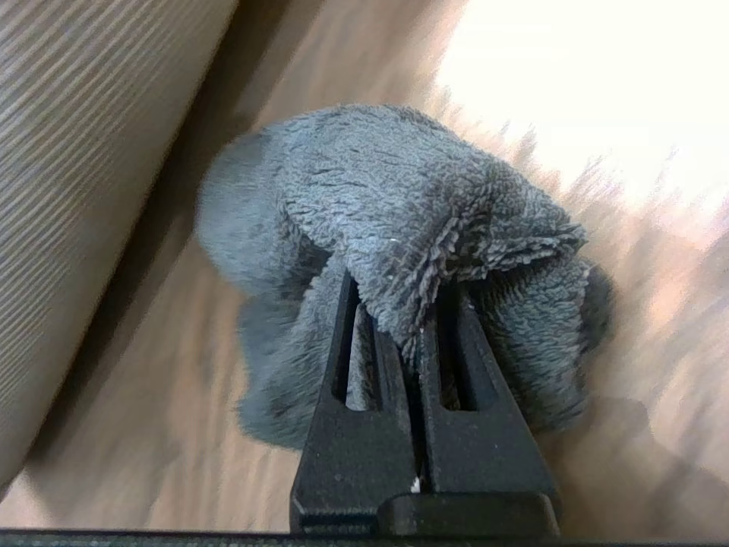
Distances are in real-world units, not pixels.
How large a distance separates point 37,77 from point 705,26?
0.620 ft

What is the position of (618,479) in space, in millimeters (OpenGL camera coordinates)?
(79, -64, -151)

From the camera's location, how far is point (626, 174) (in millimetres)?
147

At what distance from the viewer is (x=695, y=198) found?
0.139m

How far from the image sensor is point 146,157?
0.186m

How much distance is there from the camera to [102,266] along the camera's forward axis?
212mm

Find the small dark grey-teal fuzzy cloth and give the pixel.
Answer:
(402, 219)

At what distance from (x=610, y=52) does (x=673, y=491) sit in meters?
0.133

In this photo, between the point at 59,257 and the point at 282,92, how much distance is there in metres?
0.111

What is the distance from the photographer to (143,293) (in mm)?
263

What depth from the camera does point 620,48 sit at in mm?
147

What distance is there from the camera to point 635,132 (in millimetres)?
145

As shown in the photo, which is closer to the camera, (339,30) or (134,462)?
(339,30)

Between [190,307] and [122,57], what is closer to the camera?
[122,57]

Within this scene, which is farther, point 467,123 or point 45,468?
point 45,468

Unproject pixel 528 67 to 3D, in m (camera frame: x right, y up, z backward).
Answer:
(0.054, 0.067, -0.159)

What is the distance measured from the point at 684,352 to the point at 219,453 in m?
0.205

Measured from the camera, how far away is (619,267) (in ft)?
0.486
